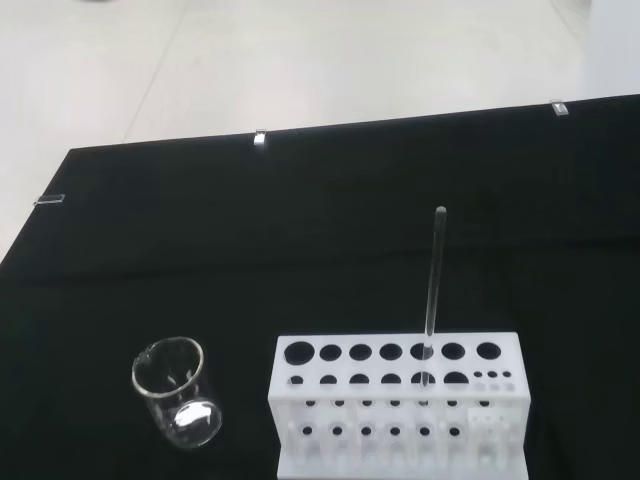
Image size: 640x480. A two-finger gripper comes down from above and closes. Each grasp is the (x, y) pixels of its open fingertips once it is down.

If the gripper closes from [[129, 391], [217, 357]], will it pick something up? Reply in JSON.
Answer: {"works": true}

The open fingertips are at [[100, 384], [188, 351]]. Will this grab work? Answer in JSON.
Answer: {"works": false, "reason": "finger_hits_object"}

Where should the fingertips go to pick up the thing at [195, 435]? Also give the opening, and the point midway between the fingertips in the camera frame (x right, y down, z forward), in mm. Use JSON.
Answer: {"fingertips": [[131, 405], [218, 361]], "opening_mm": 90, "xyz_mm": [-143, 138, 597]}

